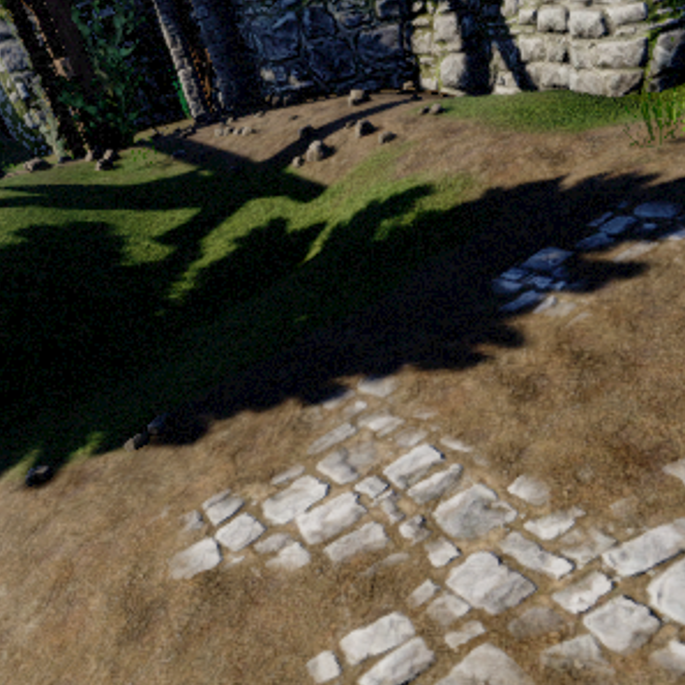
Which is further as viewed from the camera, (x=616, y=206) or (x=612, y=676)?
(x=616, y=206)

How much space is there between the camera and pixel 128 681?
365 centimetres

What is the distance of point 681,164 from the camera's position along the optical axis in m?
6.69

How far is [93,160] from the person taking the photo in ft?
43.8

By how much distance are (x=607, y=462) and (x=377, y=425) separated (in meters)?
1.54

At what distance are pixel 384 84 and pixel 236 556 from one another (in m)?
12.2

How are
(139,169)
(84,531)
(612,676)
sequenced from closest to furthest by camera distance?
(612,676)
(84,531)
(139,169)

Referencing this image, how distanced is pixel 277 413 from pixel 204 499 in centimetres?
97

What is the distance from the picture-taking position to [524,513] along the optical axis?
3.88m

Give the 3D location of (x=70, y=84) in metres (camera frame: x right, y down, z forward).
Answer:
(-4.99, -4.63, 14.00)

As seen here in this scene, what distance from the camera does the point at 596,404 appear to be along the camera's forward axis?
449 centimetres

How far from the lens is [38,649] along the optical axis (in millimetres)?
4058

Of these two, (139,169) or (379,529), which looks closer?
(379,529)

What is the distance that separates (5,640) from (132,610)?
84 cm

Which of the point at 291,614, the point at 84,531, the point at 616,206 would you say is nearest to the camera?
the point at 291,614

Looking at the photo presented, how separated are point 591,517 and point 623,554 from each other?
30 centimetres

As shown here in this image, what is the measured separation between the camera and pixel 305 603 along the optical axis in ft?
12.3

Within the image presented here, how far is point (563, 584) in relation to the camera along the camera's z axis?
3394mm

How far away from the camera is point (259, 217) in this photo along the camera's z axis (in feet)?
32.4

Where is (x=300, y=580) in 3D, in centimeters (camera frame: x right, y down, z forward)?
(-23, 131, 391)

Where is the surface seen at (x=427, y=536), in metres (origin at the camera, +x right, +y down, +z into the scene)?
(0.46, 1.07, 3.94)

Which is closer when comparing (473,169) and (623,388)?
(623,388)

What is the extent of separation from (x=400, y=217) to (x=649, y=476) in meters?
4.80
